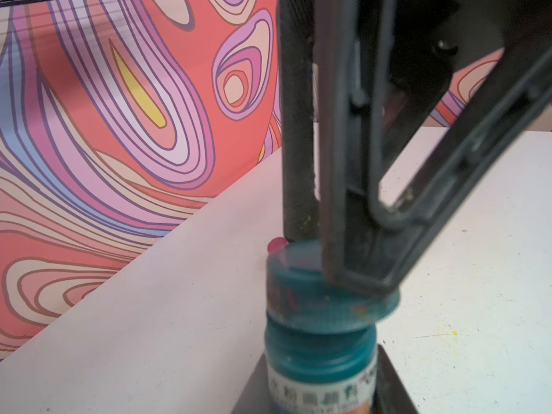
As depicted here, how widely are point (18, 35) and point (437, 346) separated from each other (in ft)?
2.159

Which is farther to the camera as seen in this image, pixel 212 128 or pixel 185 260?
pixel 212 128

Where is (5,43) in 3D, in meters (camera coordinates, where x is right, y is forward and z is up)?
(-0.362, 0.434, 0.209)

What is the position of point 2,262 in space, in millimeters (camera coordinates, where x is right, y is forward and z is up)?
(-394, 466, -77)

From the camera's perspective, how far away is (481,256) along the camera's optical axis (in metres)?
0.307

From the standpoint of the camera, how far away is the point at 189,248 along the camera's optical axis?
1.762ft

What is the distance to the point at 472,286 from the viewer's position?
28.5 cm

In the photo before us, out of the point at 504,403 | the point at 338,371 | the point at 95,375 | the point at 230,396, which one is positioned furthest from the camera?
the point at 95,375

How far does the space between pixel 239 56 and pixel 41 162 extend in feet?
1.415

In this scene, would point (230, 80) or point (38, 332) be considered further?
point (230, 80)

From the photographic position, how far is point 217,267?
1.541ft

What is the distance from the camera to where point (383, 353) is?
0.085 m

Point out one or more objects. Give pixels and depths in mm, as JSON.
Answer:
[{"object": "paint jar", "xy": [320, 391], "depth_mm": 65}]

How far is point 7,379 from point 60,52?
447mm

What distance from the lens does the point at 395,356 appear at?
263 millimetres

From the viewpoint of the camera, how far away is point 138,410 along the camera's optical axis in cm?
32.7

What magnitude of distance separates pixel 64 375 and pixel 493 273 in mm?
563

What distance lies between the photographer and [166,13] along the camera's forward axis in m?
0.555
